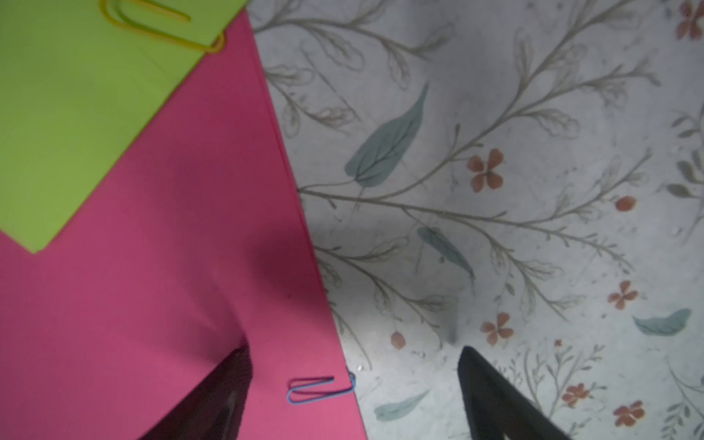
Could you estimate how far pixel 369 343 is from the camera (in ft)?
0.32

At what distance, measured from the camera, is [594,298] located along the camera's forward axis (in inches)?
3.93

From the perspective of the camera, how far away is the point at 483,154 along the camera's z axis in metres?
0.08

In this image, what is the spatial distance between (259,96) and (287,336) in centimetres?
7.8

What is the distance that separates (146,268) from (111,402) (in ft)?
0.19

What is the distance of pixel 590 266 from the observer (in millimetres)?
96

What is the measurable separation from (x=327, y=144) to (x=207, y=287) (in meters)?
0.06

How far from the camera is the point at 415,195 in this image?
0.08 meters

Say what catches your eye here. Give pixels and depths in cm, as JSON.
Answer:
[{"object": "yellow paperclip", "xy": [157, 35], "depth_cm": 6.6}, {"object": "blue paperclip", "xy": [319, 391], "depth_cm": 10.1}]

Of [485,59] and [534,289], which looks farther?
[534,289]

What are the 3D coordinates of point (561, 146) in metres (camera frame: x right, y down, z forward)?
(0.071, -0.023, 0.083)

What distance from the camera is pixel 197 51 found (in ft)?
0.22

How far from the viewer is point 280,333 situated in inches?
3.65

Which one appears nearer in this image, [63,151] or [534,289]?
[63,151]

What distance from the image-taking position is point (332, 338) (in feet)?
0.31

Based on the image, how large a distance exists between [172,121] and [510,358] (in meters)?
0.15

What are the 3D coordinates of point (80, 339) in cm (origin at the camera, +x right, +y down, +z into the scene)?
(-9.6, 4.0, 8.7)
